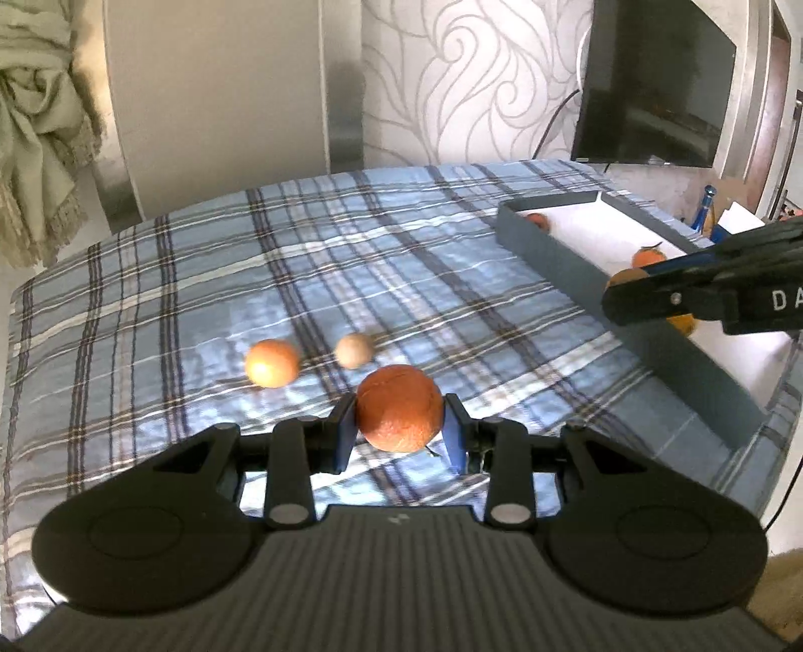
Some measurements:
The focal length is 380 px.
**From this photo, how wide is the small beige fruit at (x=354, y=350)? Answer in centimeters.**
About 2.5 cm.

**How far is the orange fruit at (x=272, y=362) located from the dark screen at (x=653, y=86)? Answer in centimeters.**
About 100.4 cm.

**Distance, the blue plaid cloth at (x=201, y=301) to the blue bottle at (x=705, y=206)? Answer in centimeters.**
About 149.0 cm.

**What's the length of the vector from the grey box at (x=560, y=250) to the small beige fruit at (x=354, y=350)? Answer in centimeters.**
About 18.9 cm.

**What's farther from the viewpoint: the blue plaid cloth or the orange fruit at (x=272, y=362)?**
The blue plaid cloth.

